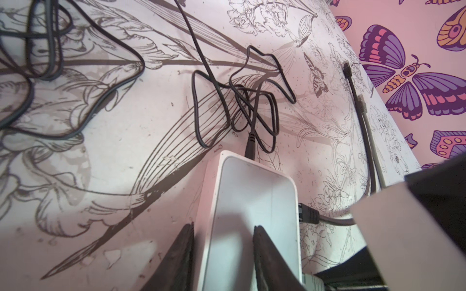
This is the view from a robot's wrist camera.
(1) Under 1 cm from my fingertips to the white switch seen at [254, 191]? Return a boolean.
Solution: false
